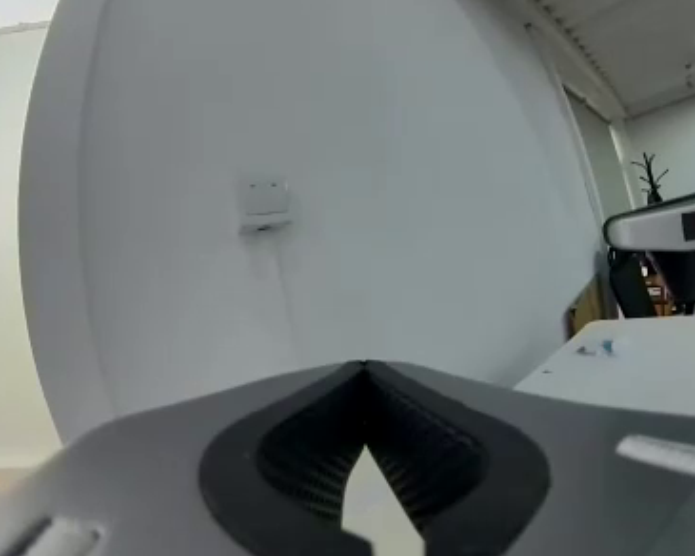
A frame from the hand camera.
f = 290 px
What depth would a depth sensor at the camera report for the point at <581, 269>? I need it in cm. 115
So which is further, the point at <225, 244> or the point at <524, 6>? point at <524, 6>
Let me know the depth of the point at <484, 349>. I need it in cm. 71
